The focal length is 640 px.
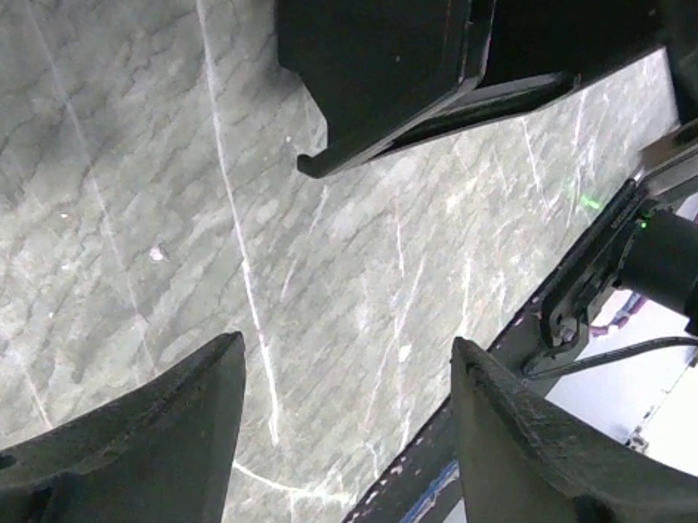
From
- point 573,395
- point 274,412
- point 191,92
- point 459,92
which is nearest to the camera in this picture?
point 459,92

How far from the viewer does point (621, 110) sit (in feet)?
1.243

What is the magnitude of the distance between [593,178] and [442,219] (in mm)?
148

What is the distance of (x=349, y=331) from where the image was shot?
28.5cm

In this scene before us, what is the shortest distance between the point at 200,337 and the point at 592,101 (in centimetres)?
25.1

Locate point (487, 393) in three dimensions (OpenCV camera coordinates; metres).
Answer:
(0.023, 0.022, 0.105)

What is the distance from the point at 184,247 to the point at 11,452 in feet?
0.407

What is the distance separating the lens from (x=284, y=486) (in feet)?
0.992

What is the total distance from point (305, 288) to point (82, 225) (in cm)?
9.5

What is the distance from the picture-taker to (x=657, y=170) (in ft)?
0.391

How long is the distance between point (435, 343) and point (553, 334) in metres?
0.131

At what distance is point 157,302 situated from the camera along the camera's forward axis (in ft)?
0.675

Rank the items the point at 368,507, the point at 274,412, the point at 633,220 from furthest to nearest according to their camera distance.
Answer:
the point at 633,220 → the point at 368,507 → the point at 274,412

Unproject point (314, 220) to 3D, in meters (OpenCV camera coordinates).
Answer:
(-0.013, -0.015, 0.239)

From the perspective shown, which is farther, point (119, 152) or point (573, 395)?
point (573, 395)

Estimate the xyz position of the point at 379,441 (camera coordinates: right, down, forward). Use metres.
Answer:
(0.017, 0.099, 0.348)

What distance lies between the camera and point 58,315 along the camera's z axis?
184mm

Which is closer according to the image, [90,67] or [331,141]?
[90,67]

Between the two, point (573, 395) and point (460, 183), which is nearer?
point (460, 183)

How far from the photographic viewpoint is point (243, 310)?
0.767 feet

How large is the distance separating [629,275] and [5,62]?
1.347ft

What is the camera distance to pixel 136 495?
0.082 m

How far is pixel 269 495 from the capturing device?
296 mm
